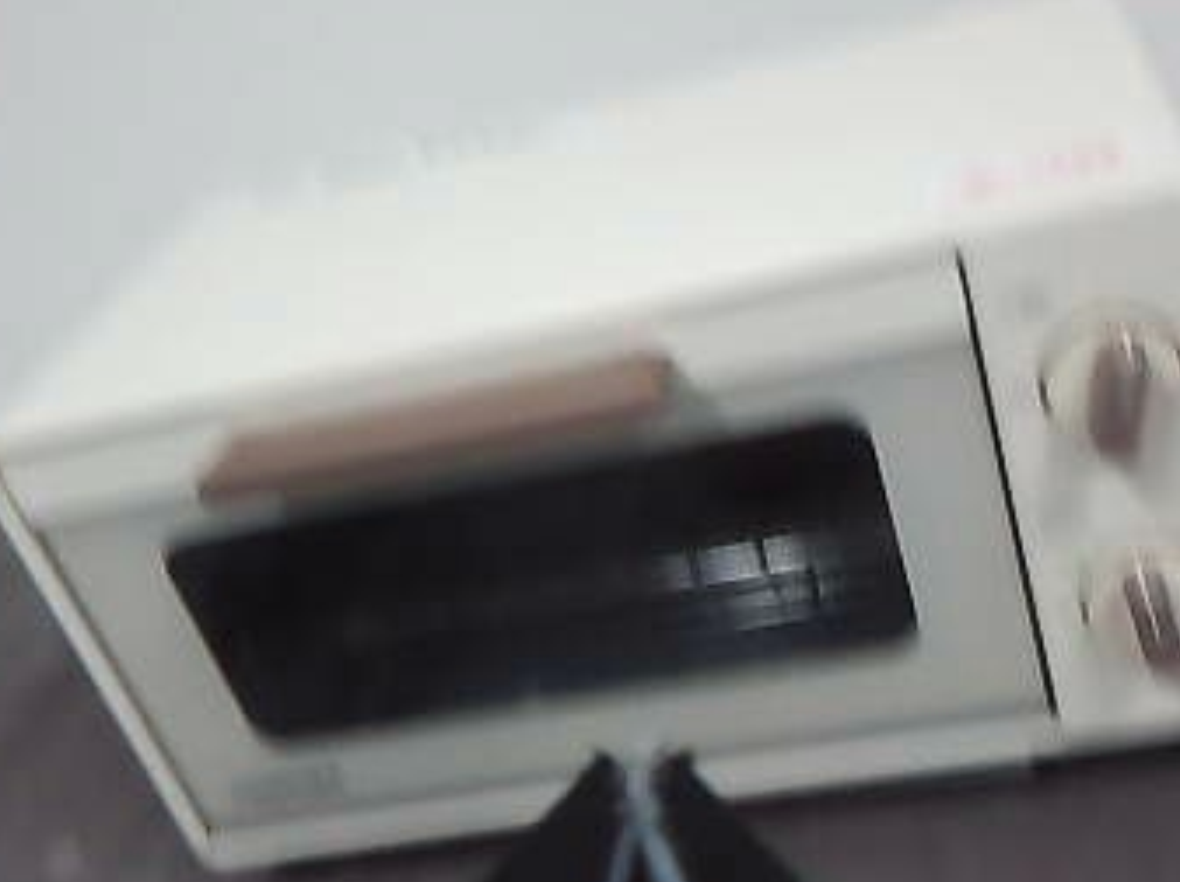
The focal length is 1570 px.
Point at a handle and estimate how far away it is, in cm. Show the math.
Location: (572, 400)
Endpoints: (205, 474), (672, 381)
Size in pixels = sqrt((672 - 205)^2 + (474 - 381)^2) = 476 px
Real size: about 13.5 cm
Depth = focal length * real size / size in pixels = 1570 * 13.5 / 476 = 44.5 cm
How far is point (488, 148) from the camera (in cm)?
59.9
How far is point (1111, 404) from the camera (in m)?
0.42
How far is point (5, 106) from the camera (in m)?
0.83
